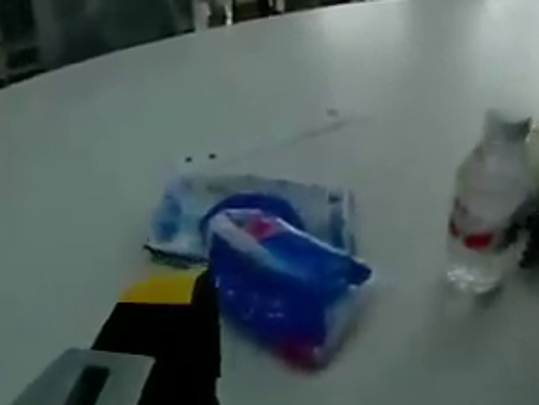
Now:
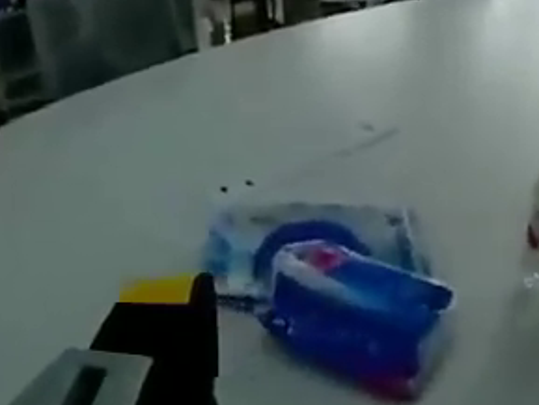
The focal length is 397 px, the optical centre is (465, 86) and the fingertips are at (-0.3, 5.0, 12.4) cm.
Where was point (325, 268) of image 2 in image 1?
[260, 236]
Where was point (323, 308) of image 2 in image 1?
[247, 271]
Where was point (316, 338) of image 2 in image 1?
[239, 300]
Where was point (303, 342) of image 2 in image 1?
[229, 302]
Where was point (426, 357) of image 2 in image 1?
[334, 327]
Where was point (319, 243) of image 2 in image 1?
[258, 212]
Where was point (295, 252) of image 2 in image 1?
[234, 218]
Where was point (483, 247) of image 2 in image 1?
[415, 233]
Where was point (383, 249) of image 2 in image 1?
[317, 225]
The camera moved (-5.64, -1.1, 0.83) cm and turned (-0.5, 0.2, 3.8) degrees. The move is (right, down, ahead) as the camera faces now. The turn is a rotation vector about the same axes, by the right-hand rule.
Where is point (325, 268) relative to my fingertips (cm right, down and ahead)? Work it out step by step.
In image 1: (260, 236)
Lens distortion: too large to triangulate
Depth by eye: about 27.8 cm
Right of the camera: about -11.1 cm
Down from the camera: about 14.5 cm
From the fingertips = (right, down, depth) - fingertips = (-11.1, 14.5, 27.8) - (-0.3, 5.0, 12.4) = (-10.8, 9.5, 15.4) cm
If I closed now, would that point be between the fingertips? no
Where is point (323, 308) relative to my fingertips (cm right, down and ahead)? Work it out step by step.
In image 1: (247, 271)
Lens distortion: too large to triangulate
Depth by eye: about 25.6 cm
Right of the camera: about -10.9 cm
Down from the camera: about 17.1 cm
From the fingertips = (right, down, depth) - fingertips = (-10.9, 17.1, 25.6) - (-0.3, 5.0, 12.4) = (-10.6, 12.1, 13.2) cm
If I closed now, would that point be between the fingertips? no
